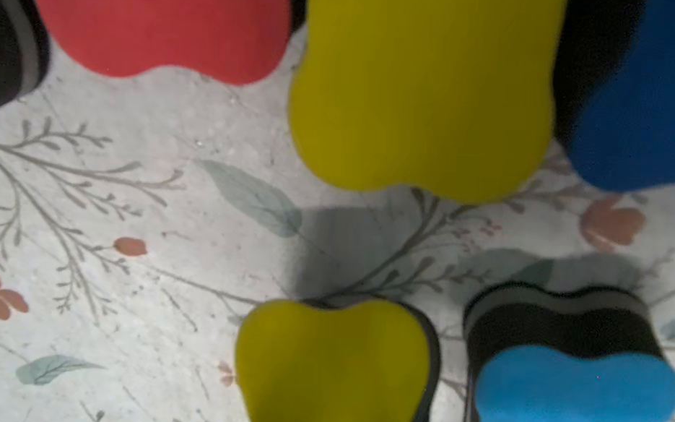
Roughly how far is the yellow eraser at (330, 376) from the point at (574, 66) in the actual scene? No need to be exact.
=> 6 centimetres.
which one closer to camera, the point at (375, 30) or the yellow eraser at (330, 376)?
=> The point at (375, 30).
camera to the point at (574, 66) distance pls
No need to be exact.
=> 7 centimetres.
